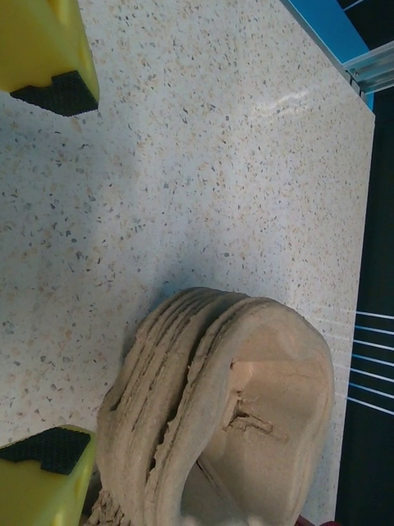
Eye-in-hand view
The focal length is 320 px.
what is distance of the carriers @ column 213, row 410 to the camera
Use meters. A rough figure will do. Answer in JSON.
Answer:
{"answer_m": 0.11}
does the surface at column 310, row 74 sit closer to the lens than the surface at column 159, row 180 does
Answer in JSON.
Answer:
{"answer": false}
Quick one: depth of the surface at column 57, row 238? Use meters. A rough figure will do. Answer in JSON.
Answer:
{"answer_m": 0.16}
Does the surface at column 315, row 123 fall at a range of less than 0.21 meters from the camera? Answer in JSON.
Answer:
{"answer": false}
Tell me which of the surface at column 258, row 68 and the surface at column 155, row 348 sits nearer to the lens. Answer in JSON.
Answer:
{"answer": "surface at column 155, row 348"}
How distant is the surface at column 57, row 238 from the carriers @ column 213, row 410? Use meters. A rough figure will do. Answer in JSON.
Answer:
{"answer_m": 0.11}
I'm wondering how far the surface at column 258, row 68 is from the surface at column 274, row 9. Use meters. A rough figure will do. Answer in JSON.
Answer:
{"answer_m": 0.06}
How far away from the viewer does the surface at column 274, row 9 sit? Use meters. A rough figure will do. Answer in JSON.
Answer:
{"answer_m": 0.27}
